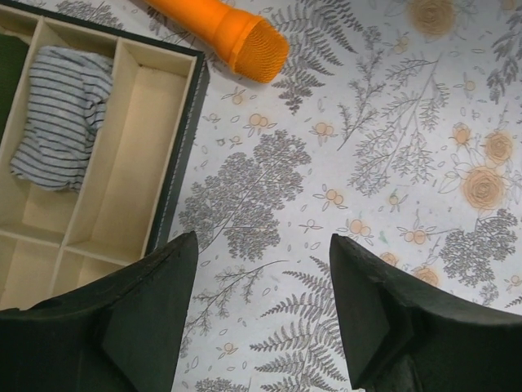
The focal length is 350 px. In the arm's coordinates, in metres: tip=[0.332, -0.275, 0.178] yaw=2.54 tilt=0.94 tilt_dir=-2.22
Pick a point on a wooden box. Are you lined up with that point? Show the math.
Wooden box: pixel (174, 156)
Where the gripper would land if lowered vertically: (251, 233)
Error right in the image ≈ -0.059 m
Error up in the image ≈ 0.059 m
Image right, in the arm's axes = (cos(yaw), sin(yaw)) = (cos(2.54), sin(2.54)) = (-0.824, 0.566)
Image up, in the arm's axes = (-sin(yaw), cos(yaw)) = (-0.566, -0.824)
Move = error right · image right + error up · image up = -0.059 · (-0.824, 0.566) + 0.059 · (-0.566, -0.824) = (0.015, -0.082) m
Goal = tip + move = (0.332, -0.275) + (0.015, -0.082) = (0.347, -0.357) m
Length of the move = √(0.015² + (-0.082)²) = 0.083 m
Lined up (within 0.02 m)? 0.083 ≥ 0.02, so no
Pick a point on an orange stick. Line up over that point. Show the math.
Orange stick: pixel (232, 28)
Where the gripper would land if lowered vertically: (251, 233)
Error right in the image ≈ -0.016 m
Error up in the image ≈ 0.159 m
Image right, in the arm's axes = (cos(yaw), sin(yaw)) = (cos(2.54), sin(2.54)) = (-0.824, 0.566)
Image up, in the arm's axes = (-sin(yaw), cos(yaw)) = (-0.566, -0.824)
Move = error right · image right + error up · image up = -0.016 · (-0.824, 0.566) + 0.159 · (-0.566, -0.824) = (-0.077, -0.140) m
Goal = tip + move = (0.332, -0.275) + (-0.077, -0.140) = (0.255, -0.415) m
Length of the move = √((-0.077)² + (-0.140)²) = 0.160 m
Already lined up (within 0.02 m)? 0.160 ≥ 0.02, so no
